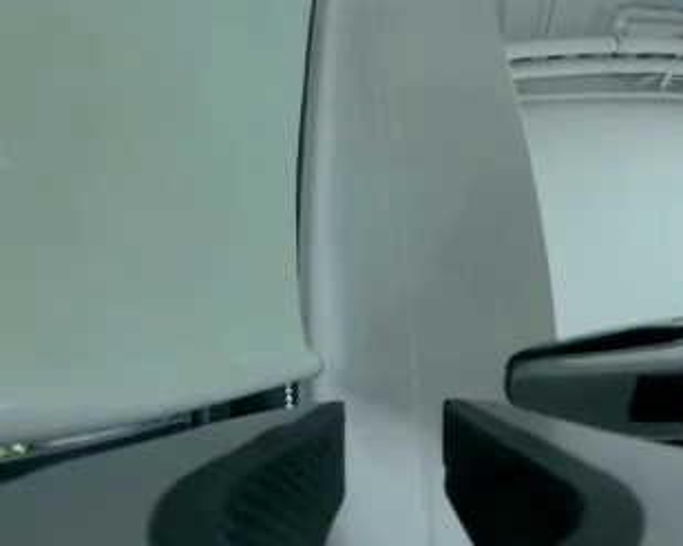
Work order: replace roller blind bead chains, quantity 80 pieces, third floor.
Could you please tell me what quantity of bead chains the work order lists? 80 pieces
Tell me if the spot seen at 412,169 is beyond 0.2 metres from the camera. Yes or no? Yes.
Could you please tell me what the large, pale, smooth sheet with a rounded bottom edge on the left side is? It appears to be a roller blind pulled down over a window.
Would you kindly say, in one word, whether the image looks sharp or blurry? Blurry
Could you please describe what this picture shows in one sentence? A wide-angle view past two dark gripper fingers shows pale blinds on either side of a plain light grey wall section, with white pipes near the ceiling at the upper right.
